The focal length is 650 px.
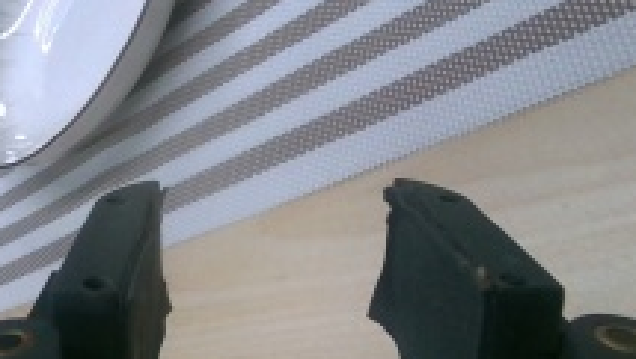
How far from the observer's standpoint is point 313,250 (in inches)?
8.37

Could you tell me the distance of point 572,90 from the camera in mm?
180

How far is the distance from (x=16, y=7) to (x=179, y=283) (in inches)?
8.89

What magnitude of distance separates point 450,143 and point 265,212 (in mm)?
69

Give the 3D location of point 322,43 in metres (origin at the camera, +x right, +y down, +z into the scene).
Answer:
(0.001, -0.049, 0.236)

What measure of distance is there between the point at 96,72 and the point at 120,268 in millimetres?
273

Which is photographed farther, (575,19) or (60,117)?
(60,117)

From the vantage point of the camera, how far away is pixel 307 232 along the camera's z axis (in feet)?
0.709

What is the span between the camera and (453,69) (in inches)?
7.95

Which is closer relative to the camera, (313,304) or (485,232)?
(485,232)

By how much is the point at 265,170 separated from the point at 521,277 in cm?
16.5

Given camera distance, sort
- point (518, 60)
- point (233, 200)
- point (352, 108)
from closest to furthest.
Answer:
point (518, 60) → point (352, 108) → point (233, 200)

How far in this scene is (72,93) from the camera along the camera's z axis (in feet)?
1.086

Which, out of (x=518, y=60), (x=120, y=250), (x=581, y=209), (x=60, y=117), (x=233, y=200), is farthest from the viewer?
(x=60, y=117)

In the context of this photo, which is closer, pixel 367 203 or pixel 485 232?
pixel 485 232

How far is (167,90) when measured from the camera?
283 millimetres

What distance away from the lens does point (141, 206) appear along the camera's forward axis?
90 millimetres

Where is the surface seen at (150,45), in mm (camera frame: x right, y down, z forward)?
(-70, -56, 263)

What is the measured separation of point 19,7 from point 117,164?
5.84 inches

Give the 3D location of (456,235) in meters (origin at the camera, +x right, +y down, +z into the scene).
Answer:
(0.017, 0.007, 0.085)

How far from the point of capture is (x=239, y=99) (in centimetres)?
25.3

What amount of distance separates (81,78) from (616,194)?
0.263 m

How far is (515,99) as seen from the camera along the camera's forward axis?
18.8 cm
